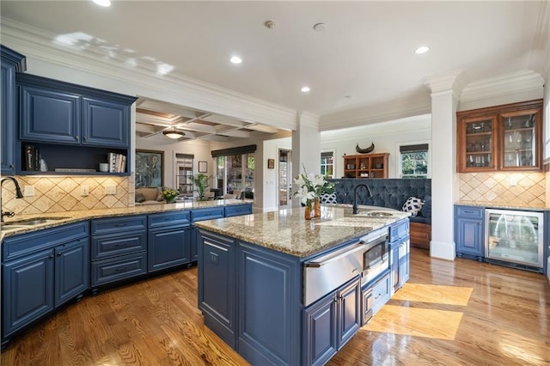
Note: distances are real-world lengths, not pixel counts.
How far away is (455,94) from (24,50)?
5.64 metres

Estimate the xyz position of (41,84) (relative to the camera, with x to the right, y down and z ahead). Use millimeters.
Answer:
(-2389, -1008, 2574)

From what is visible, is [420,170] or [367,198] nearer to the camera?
[367,198]

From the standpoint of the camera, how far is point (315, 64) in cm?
334

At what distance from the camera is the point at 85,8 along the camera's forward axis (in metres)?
2.26

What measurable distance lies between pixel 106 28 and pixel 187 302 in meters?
2.92

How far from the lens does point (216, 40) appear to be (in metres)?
2.80

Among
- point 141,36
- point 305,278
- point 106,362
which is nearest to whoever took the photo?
point 305,278

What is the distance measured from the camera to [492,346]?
1.90 m

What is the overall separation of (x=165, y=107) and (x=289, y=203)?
5633 millimetres

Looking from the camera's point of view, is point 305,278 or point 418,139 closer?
point 305,278

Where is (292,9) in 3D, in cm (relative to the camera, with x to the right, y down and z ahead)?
(16, -157, 229)

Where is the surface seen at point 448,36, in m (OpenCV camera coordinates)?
(1.86, -1.57, 2.70)

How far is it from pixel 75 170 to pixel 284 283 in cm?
280

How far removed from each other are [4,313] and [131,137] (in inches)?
84.6

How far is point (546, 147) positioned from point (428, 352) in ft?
10.2

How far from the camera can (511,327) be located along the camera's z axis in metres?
2.13

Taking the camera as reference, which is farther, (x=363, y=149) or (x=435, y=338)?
(x=363, y=149)

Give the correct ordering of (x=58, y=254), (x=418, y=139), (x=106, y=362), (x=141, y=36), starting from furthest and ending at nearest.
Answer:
(x=418, y=139) > (x=141, y=36) > (x=58, y=254) > (x=106, y=362)

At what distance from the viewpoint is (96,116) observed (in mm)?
2934

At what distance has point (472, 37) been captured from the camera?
272cm

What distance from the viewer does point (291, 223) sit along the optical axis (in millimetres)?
2207

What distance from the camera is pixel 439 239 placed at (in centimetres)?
395
